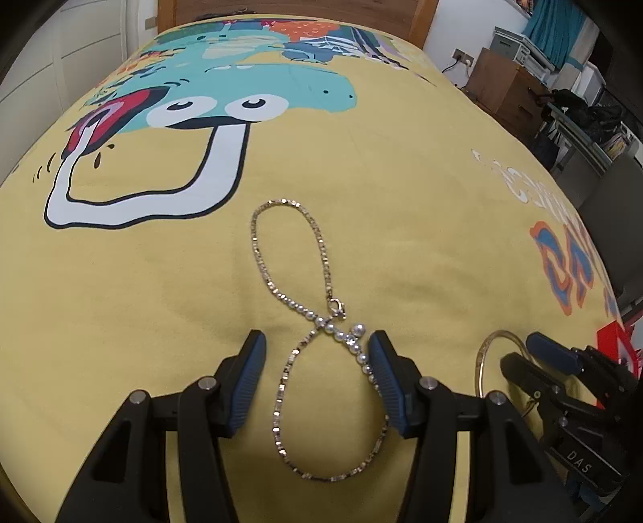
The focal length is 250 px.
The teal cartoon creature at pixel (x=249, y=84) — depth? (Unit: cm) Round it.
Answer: The teal cartoon creature at pixel (x=249, y=84) sits about 26 centimeters away.
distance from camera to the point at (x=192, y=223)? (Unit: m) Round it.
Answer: Looks like 0.13 meters.
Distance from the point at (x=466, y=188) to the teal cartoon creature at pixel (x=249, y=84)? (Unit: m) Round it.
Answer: 0.31 meters or so.
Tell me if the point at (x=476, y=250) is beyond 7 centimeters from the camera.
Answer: yes
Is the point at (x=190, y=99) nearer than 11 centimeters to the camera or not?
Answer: no
